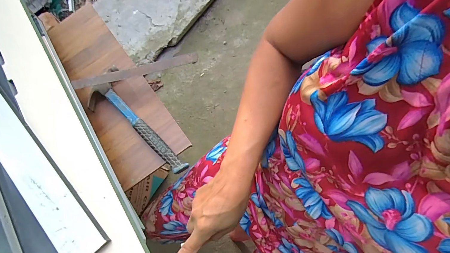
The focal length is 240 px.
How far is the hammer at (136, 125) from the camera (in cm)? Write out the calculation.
Edge pixels: (103, 74), (177, 174)
True size across the view ≈ 25.5 cm
Size in pixels = √((177 - 103)² + (174 - 74)²) = 124 px
Distance = focal length · true size / size in pixels = 240 · 25.5 / 124 = 49.4 cm
